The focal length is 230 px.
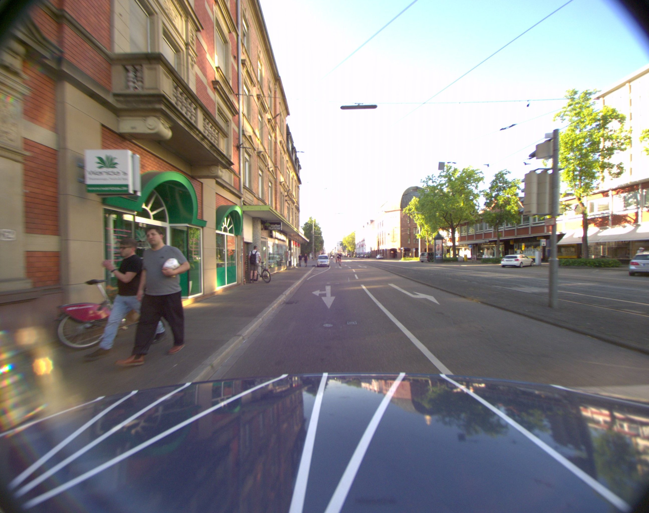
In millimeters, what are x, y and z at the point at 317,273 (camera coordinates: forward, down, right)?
(20218, 1304, -693)

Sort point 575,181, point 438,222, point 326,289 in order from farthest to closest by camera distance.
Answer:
1. point 438,222
2. point 575,181
3. point 326,289

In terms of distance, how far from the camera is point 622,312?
19.5ft

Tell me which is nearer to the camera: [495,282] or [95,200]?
[95,200]

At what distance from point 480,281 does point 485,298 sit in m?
5.99

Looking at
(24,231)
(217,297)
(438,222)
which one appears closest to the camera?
(24,231)

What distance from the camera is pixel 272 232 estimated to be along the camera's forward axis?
53.3ft

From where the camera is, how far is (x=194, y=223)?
273 inches

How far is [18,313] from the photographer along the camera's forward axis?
3.08 meters

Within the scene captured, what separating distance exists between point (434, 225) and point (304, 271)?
30.3m

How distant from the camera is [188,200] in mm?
6428

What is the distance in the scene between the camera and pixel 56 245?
356 centimetres

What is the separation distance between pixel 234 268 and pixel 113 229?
20.2ft

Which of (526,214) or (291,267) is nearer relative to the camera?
(526,214)

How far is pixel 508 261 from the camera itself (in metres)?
25.1

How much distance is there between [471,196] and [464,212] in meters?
10.5

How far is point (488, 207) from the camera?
1320 inches

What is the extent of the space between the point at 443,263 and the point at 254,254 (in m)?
36.8

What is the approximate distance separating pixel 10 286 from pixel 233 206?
314 inches

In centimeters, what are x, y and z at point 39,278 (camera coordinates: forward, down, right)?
(343, 30, -431)

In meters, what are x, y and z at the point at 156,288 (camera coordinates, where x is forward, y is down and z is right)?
(3.13, 0.40, -2.32)

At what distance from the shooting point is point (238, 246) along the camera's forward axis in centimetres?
1100

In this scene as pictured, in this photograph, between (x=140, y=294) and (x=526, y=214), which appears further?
(x=526, y=214)
